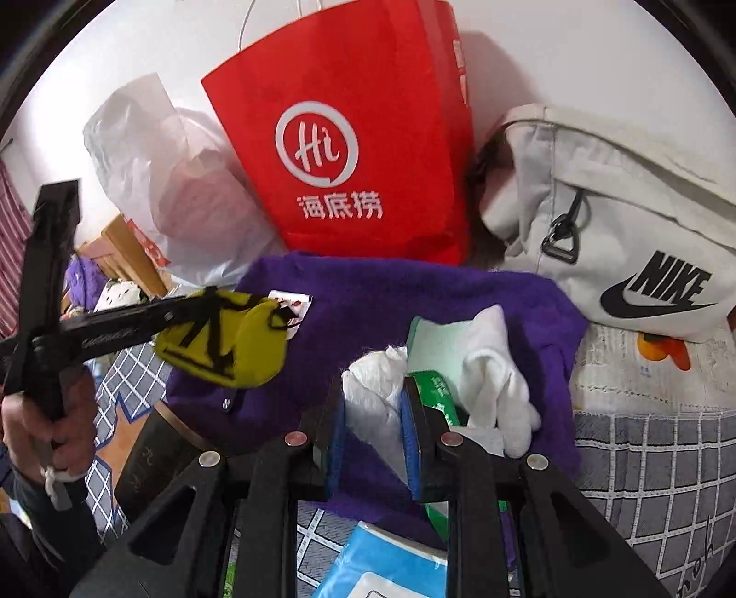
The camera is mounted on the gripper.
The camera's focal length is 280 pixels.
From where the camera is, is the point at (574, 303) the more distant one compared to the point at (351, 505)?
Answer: Yes
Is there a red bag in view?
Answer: Yes
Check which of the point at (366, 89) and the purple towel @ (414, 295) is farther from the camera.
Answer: purple towel @ (414, 295)
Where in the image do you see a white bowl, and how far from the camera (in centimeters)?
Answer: Not in the image
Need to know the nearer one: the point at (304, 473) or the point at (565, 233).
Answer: point at (304, 473)
